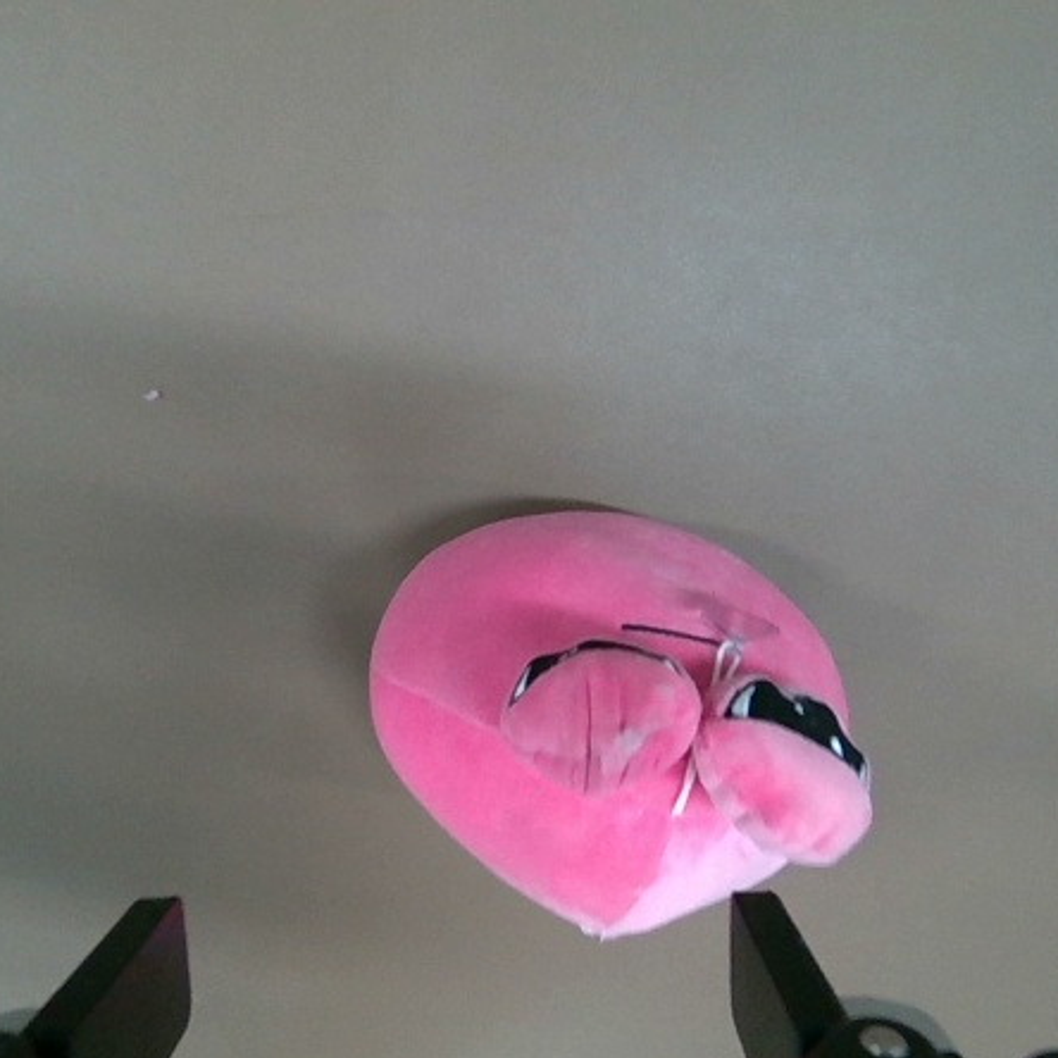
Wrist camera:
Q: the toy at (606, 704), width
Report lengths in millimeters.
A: 161 millimetres.
